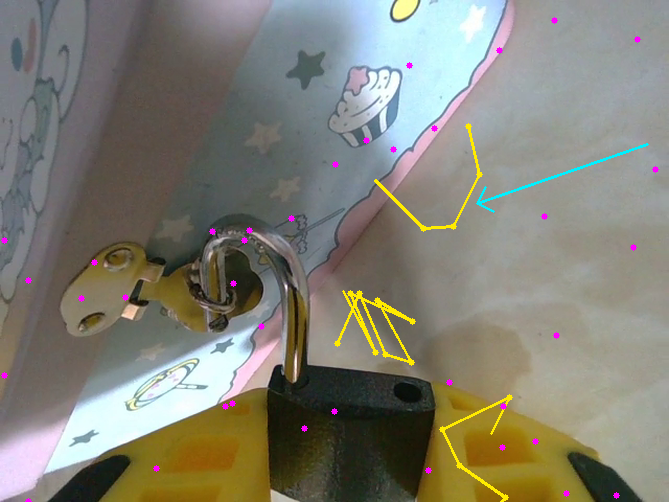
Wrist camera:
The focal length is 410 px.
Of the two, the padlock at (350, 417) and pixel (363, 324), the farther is pixel (363, 324).
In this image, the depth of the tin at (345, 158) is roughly 88 mm.
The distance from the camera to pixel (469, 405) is 81 mm.
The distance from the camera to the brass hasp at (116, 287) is 73 mm.
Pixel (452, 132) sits 100 mm from the camera.
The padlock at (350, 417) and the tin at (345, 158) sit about 52 mm from each other.
